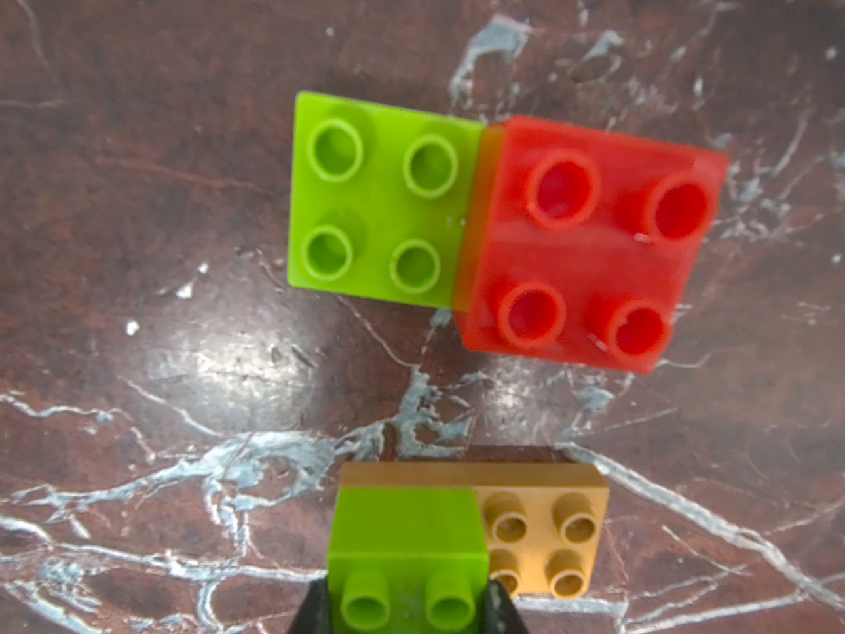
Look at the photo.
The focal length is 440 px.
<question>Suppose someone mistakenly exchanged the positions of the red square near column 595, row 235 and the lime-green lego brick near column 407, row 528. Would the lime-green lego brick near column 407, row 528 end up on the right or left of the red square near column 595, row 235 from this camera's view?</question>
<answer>Right.</answer>
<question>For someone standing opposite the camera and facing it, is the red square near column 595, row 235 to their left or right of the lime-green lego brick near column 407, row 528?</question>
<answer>Left.</answer>
